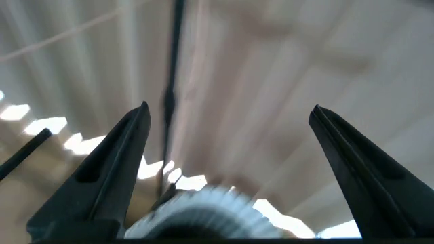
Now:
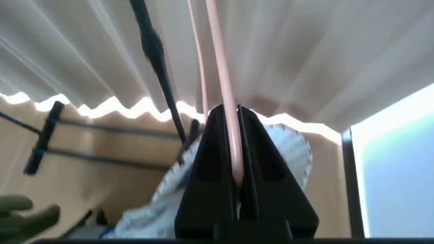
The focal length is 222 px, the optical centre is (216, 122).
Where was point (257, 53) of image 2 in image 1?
[250, 136]
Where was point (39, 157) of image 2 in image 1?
[0, 179]
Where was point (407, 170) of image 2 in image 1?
out of view
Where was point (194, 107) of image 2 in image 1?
[180, 169]
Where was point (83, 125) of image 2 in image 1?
[62, 158]
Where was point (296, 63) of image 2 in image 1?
[281, 153]
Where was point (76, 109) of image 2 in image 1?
[64, 139]
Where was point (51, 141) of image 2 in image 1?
[23, 165]
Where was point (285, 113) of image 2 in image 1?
[265, 199]
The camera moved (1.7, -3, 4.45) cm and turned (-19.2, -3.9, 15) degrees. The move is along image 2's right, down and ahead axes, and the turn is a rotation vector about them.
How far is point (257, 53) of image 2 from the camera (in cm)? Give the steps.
Same point in image 1: (250, 136)
Lens distortion: small
Without the rotation = (250, 136) rotated by (19.2, 3.9, -15) degrees = (260, 48)
Shift in y = 48 - 53 = -5 px, too small to triangulate
Estimated depth ≈ 70.7 cm
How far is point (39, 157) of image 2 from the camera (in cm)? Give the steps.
Same point in image 1: (0, 179)
Lens distortion: small
Without the rotation = (0, 179) rotated by (19.2, 3.9, -15) degrees = (50, 149)
Shift in x = 50 - 39 = 11 px
Pixels from centre = 50 - 216 = -166 px
Depth = (focal length × move right - pixels from centre × move ahead) / shift = (222 × 1.7 - (-166) × 4.45) / 11 = (377.4 - (-738.7)) / 11 = 1116.1 / 11 = 101.5 cm
